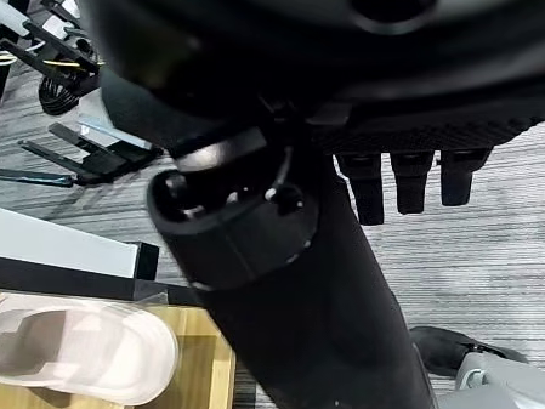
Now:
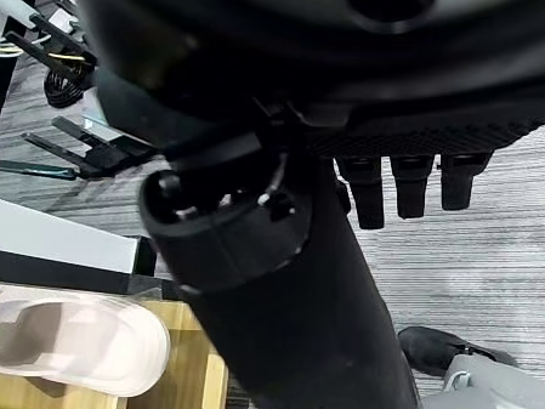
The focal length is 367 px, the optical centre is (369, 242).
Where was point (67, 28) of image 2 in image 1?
[61, 34]
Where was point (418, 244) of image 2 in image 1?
[421, 243]
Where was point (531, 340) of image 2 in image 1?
[540, 337]
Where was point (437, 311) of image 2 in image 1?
[444, 310]
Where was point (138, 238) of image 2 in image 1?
[139, 244]
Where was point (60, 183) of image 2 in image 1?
[57, 191]
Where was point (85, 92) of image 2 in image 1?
[81, 98]
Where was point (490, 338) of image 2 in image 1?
[499, 335]
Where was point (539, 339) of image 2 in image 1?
out of view
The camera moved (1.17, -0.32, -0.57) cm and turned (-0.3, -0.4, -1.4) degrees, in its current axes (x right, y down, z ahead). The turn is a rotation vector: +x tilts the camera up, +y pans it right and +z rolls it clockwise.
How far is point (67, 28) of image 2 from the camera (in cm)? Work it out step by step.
Same point in image 1: (61, 34)
Lens distortion: small
With the camera's turn undone = (61, 34) rotated by (0.3, 0.4, 1.4) degrees = (70, 25)
Disparity in x = 70 - 67 = 3 px, too small to triangulate
Estimated depth ~ 98.5 cm
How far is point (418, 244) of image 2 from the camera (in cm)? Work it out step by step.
Same point in image 1: (421, 243)
Lens distortion: small
With the camera's turn undone = (421, 243) rotated by (0.3, 0.4, 1.4) degrees = (424, 242)
Disparity in x = 424 - 418 = 6 px, too small to triangulate
Estimated depth ~ 64.1 cm
